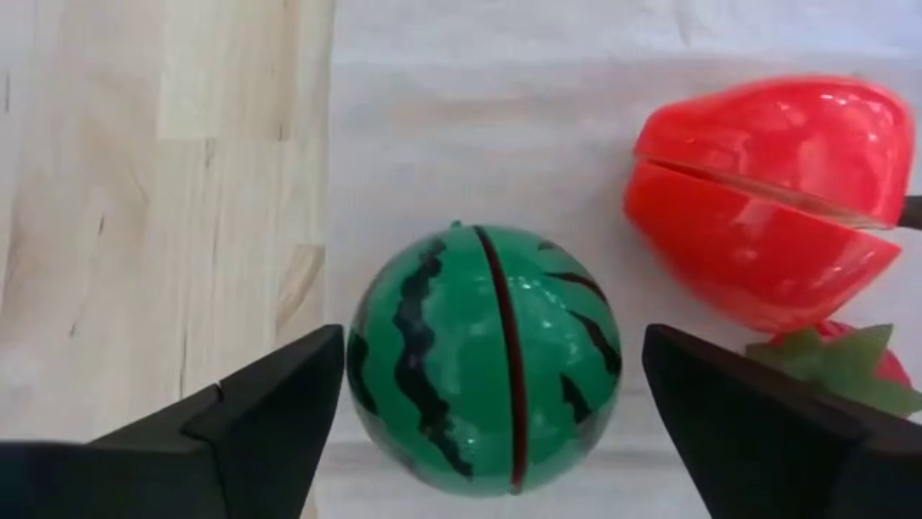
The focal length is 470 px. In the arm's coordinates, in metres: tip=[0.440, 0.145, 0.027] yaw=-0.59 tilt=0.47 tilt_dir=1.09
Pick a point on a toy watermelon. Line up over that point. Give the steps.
Toy watermelon: pixel (486, 358)
Spot straight below the gripper: (502, 342)
Offset right in the picture ~ -0.004 m
Offset up in the picture ~ -0.001 m
Picture right, in the arm's axes = (cos(yaw), sin(yaw)) = (cos(-0.59), sin(-0.59)) = (0.831, -0.556)
Picture up, in the arm's axes = (-sin(yaw), cos(yaw)) = (0.556, 0.831)
Move = offset right * picture right + offset up * picture up = -0.004 * (0.831, -0.556) + (-0.001) * (0.556, 0.831) = (-0.004, 0.001) m
New position = tip + move = (0.440, 0.145) + (-0.004, 0.001) = (0.436, 0.146) m
Distance to move = sqrt((-0.004)**2 + 0.001**2) = 0.004 m
Already lined up (within 0.02 m)? 0.004 < 0.02, so yes
